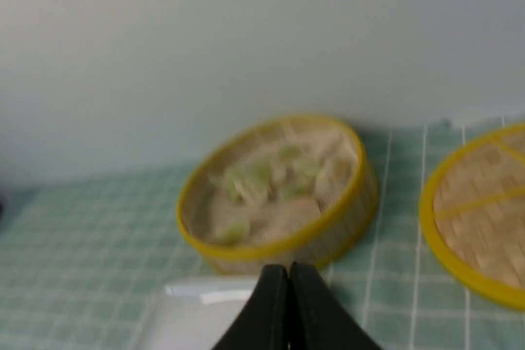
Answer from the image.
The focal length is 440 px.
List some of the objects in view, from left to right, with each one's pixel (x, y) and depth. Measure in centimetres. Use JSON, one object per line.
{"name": "green vegetable", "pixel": [229, 189], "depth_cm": 61.9}
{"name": "green vegetable", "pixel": [236, 233], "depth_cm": 56.7}
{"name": "green vegetable", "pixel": [260, 172], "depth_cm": 59.9}
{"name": "green vegetable", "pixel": [288, 153], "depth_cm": 62.3}
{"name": "green vegetable", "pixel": [299, 187], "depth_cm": 56.5}
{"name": "green vegetable", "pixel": [305, 166], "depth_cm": 57.8}
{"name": "round woven basket", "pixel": [346, 218], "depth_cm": 49.1}

